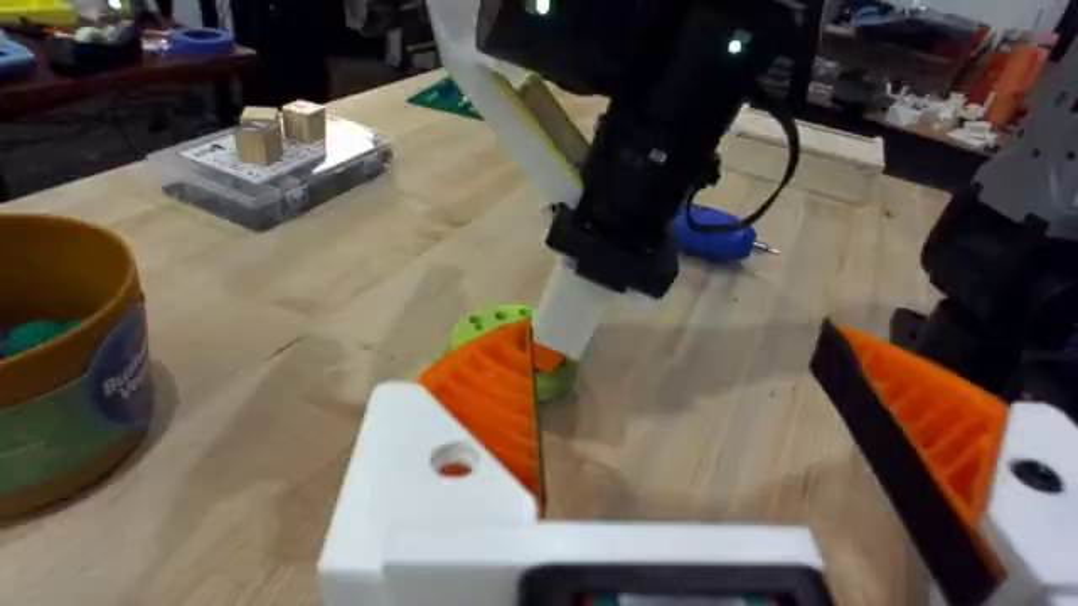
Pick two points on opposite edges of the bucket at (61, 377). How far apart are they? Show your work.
Actual span ≈ 14.2 cm
Edges: (77, 221), (77, 494)
Span in pixels = 494 - 221 = 273 px
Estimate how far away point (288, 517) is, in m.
0.31
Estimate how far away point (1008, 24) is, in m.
1.90
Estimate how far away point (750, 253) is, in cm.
58.2
